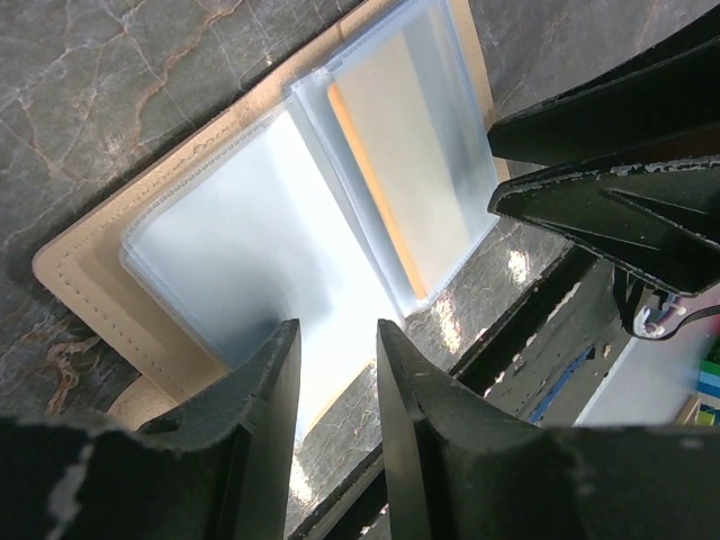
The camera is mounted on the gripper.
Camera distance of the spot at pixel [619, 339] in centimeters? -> 38.4
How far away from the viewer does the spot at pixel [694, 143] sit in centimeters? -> 14.3
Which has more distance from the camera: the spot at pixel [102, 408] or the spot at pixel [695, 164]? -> spot at pixel [695, 164]
